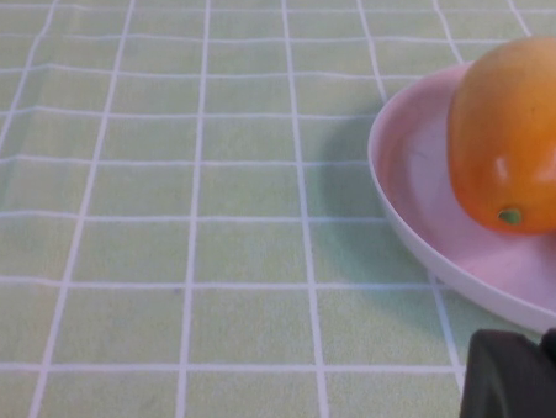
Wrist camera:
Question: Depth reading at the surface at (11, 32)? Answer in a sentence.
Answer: The camera's distance to the surface at (11, 32) comes out to 44.5 cm.

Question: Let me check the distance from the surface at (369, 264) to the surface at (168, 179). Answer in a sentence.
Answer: A string stretched from the surface at (369, 264) to the surface at (168, 179) would measure 10.2 cm.

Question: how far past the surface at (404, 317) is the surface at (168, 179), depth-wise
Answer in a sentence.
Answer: The distance from the camera to the surface at (168, 179) exceeds that to the surface at (404, 317) by 5.9 cm.

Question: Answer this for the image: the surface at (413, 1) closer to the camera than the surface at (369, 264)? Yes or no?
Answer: no

